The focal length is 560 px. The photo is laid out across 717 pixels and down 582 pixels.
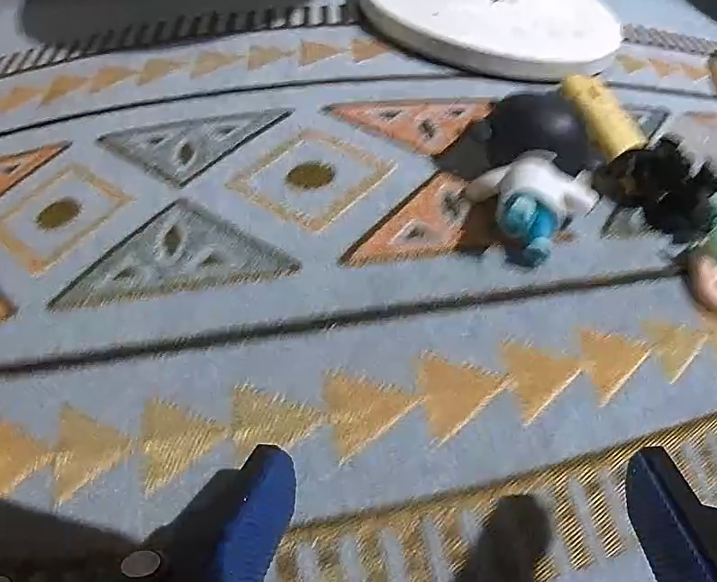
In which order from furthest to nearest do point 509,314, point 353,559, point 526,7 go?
point 526,7 → point 509,314 → point 353,559

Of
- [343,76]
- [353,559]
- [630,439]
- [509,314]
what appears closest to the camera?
[353,559]

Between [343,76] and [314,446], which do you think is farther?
[343,76]

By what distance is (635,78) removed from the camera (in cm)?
27.4

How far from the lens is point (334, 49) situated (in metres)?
0.261

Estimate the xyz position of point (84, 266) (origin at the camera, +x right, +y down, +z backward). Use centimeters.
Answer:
(-9.4, -0.9, -17.3)

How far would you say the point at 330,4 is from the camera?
0.293 metres

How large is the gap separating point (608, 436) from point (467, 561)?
56 millimetres

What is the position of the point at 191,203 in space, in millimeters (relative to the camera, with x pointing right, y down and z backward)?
(-61, -31, -191)

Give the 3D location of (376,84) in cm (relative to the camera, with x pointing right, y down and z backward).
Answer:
(0.6, -9.5, -24.3)

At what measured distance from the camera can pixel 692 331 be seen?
0.168 meters

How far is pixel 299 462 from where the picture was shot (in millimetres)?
138

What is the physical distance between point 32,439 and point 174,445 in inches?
1.78

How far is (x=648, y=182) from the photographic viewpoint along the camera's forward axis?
19.1cm

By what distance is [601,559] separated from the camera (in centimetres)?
12.2

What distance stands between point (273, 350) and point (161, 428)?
3.9 centimetres

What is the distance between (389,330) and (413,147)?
88 millimetres

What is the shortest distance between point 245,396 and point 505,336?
3.11 inches

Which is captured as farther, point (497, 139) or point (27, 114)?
point (27, 114)

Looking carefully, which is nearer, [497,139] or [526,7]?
[497,139]

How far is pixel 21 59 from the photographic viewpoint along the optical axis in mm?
258

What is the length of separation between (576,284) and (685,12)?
351mm

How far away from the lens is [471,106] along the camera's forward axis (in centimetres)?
23.8
